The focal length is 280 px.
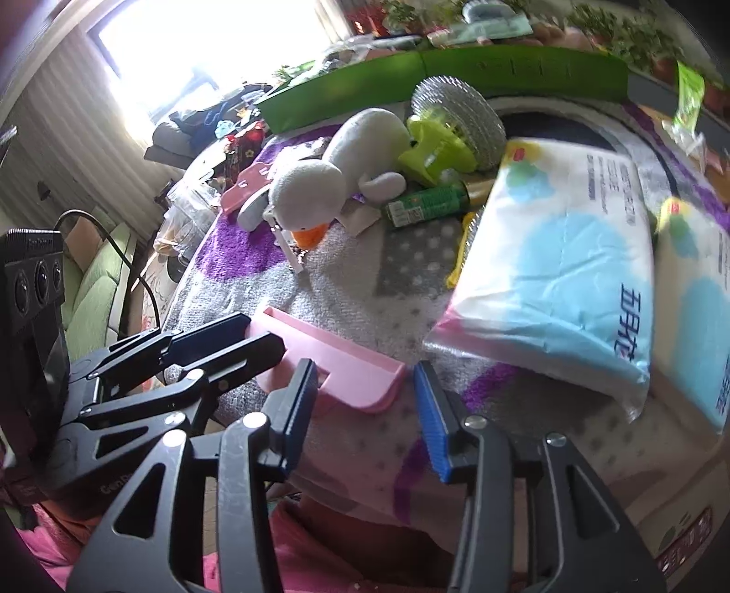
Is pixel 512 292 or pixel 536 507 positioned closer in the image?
pixel 536 507

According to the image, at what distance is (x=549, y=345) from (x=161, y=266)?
212.5 centimetres

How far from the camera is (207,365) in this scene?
0.105 metres

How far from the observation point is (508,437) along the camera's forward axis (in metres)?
0.065

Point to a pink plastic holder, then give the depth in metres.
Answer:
(347, 361), 0.127 metres

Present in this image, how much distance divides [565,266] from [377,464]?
11.5cm

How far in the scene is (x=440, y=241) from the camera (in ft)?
0.524

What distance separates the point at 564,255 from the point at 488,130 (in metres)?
0.097

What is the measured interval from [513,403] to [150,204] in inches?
109.58

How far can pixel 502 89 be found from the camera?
9.44 inches

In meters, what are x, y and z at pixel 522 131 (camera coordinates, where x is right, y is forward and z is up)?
(0.141, 0.192, 0.150)

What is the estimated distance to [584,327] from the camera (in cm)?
7.3

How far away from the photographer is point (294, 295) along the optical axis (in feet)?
0.589

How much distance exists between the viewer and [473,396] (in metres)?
0.109

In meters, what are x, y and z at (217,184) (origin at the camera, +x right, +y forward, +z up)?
(-0.473, 0.741, 0.356)

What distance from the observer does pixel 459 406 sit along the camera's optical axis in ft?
0.274

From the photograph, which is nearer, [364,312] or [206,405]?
[206,405]

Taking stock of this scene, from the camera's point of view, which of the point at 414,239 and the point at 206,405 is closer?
the point at 206,405
